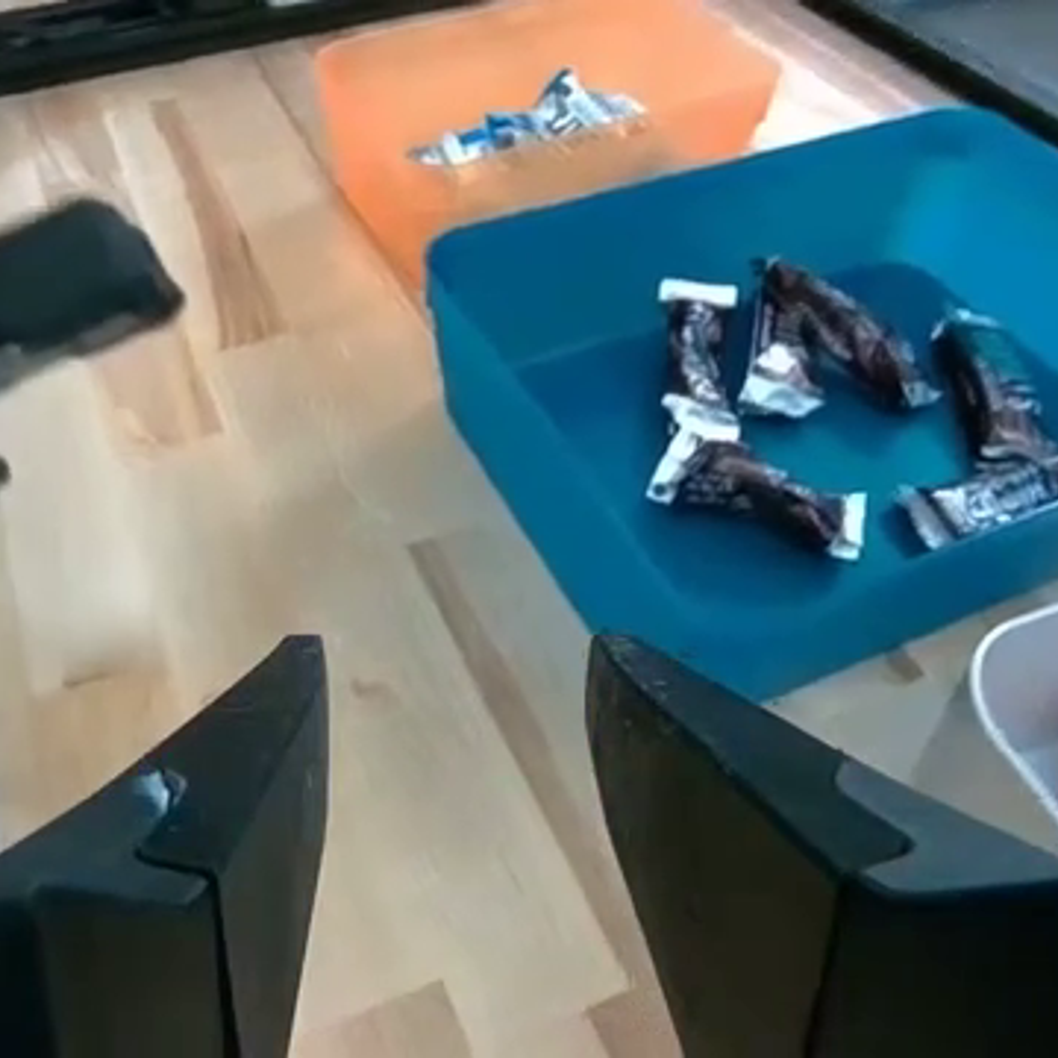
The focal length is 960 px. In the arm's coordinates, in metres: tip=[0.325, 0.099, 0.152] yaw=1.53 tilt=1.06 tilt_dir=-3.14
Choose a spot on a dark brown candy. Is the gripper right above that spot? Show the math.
Dark brown candy: pixel (844, 333)
Where the gripper would land: (487, 1033)
Offset right in the image ≈ 0.153 m
Offset up in the image ≈ 0.235 m
Image right, in the arm's axes = (cos(yaw), sin(yaw)) = (cos(1.53), sin(1.53)) = (0.041, 0.999)
Image up, in the arm's axes = (-sin(yaw), cos(yaw)) = (-0.999, 0.041)
Move = offset right × image right + offset up × image up = 0.153 × (0.041, 0.999) + 0.235 × (-0.999, 0.041) = (-0.228, 0.162) m
Goal = tip + move = (0.325, 0.099) + (-0.228, 0.162) = (0.097, 0.261) m
Length of the move = √((-0.228)² + 0.162²) = 0.280 m
Lined up (within 0.02 m)? 0.280 ≥ 0.02, so no
